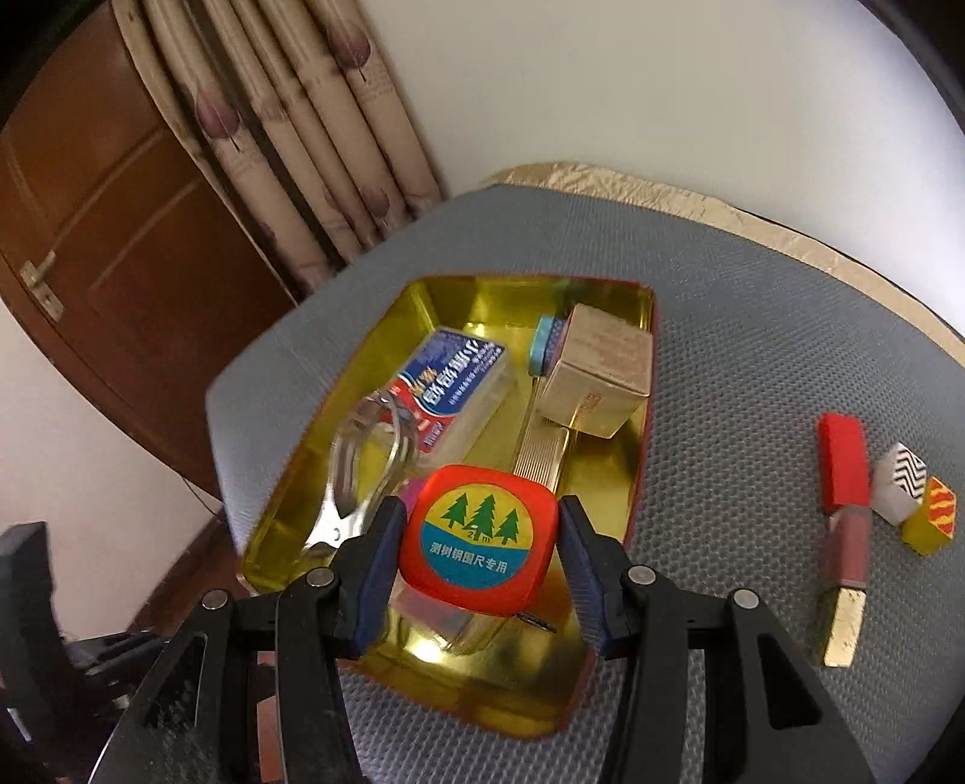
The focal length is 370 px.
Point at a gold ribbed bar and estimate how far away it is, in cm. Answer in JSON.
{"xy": [540, 462], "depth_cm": 18.7}
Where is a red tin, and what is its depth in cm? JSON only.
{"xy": [601, 485], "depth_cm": 18.2}
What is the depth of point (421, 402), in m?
0.205
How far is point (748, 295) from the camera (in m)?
0.224
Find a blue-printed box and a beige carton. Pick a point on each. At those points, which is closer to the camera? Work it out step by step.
Blue-printed box: pixel (450, 386), depth ≈ 20.9 cm
Beige carton: pixel (597, 377), depth ≈ 15.5 cm
Comparison: 15.5 < 20.9
Closer to the camera: beige carton
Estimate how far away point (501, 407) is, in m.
0.230
